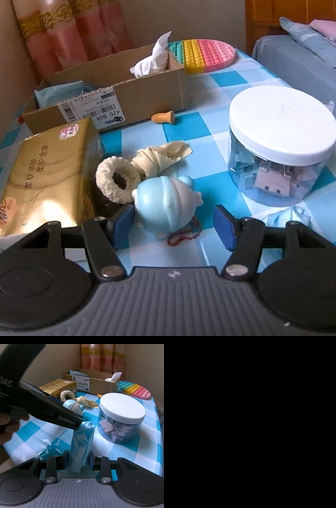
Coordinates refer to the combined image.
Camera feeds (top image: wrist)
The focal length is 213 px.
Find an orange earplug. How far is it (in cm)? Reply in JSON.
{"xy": [164, 117], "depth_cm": 27.4}
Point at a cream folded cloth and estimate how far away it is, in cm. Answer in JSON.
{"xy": [159, 156], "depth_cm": 20.2}
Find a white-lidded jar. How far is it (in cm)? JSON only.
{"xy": [282, 140], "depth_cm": 13.6}
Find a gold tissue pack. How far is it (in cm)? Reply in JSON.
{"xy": [48, 178], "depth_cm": 15.4}
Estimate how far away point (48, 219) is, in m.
0.13
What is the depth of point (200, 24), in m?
0.99
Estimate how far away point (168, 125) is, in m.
0.28
